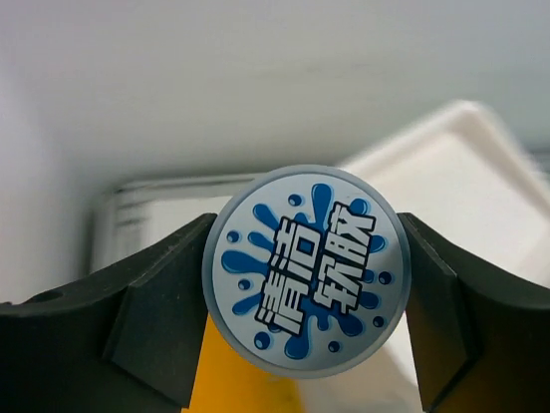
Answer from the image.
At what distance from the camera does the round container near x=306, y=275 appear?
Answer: 10.9 cm
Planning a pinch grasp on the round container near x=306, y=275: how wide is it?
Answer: 5.8 cm
